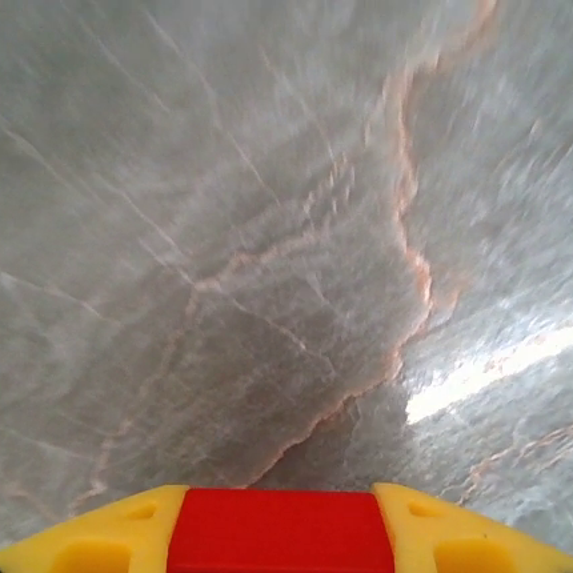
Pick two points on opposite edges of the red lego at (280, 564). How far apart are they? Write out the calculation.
Real size ≈ 2.9 cm
Opposite edges: (167, 564), (393, 564)
Size in pixels = 393 - 167 = 226 px
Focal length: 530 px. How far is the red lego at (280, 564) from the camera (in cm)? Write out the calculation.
Depth = focal length · real size / size in pixels = 530 · 2.9 / 226 = 6.8 cm
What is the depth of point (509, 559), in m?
0.066
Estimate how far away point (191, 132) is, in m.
0.100
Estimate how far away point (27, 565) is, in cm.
6.4
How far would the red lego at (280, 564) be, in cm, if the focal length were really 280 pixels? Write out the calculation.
Depth = focal length · real size / size in pixels = 280 · 2.9 / 226 = 3.6 cm
